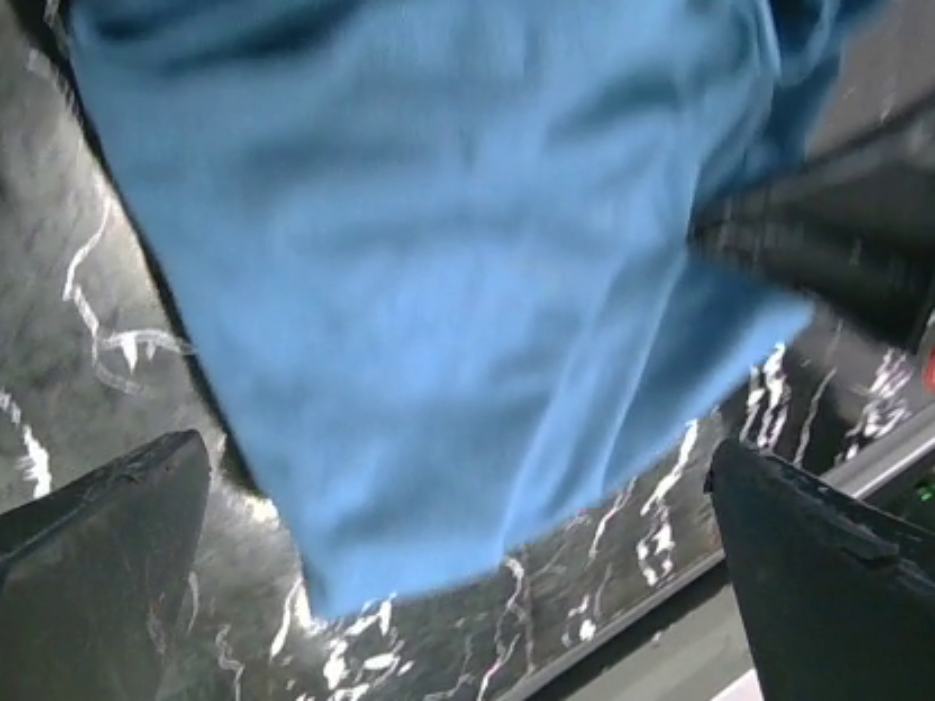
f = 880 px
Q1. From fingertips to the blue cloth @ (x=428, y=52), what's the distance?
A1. 0.09 metres away.

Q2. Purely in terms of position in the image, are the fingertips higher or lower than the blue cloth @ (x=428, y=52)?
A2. In the image, the fingertips appear lower than the blue cloth @ (x=428, y=52).

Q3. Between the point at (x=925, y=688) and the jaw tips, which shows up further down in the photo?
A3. In the photo, the point at (x=925, y=688) appears further down.

